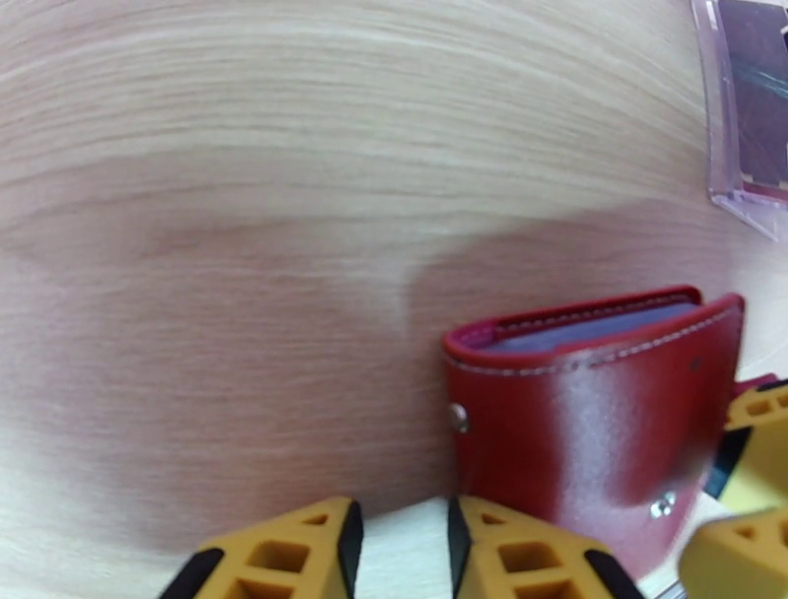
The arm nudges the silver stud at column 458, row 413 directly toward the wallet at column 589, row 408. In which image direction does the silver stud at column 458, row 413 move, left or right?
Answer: Right.
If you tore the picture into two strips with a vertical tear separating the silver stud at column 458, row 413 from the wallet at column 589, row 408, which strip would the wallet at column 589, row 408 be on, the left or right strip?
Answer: Right.
